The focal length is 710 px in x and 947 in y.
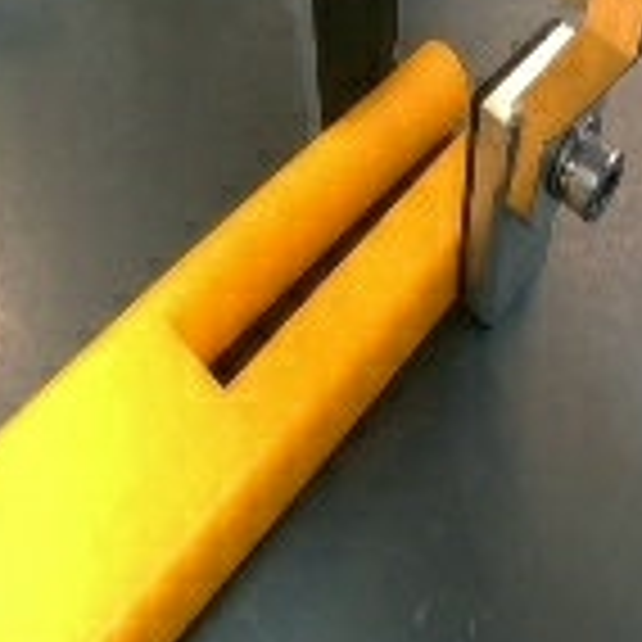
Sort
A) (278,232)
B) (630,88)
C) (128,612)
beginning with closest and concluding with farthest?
(128,612)
(278,232)
(630,88)

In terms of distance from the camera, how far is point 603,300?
0.135m

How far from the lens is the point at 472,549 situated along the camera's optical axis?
0.116m

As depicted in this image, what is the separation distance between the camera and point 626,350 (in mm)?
130

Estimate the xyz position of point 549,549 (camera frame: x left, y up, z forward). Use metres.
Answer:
(-0.038, -0.029, 0.114)

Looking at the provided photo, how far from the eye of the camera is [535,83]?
4.24 inches

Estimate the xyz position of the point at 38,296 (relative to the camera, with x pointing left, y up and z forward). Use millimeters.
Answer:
(57, 4, 148)

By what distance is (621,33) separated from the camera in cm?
10.6

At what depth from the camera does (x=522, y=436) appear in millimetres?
124

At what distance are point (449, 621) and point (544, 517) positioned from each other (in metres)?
0.021

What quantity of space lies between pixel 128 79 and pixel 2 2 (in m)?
0.046

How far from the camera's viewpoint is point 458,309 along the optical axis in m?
0.138

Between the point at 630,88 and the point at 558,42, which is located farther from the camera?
the point at 630,88

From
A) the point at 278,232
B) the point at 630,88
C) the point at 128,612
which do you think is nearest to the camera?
the point at 128,612

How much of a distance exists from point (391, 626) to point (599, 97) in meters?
0.072

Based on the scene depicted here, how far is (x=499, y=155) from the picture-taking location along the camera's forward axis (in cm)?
10.8

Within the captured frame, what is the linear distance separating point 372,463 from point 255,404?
24 millimetres

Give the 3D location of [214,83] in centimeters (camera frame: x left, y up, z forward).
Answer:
(2.5, 4.3, 17.3)

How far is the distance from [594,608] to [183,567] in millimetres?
65

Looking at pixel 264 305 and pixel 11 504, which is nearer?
pixel 11 504

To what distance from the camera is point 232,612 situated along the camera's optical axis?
115mm

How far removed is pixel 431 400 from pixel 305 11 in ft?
0.195

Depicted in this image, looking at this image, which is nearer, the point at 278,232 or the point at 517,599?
the point at 517,599
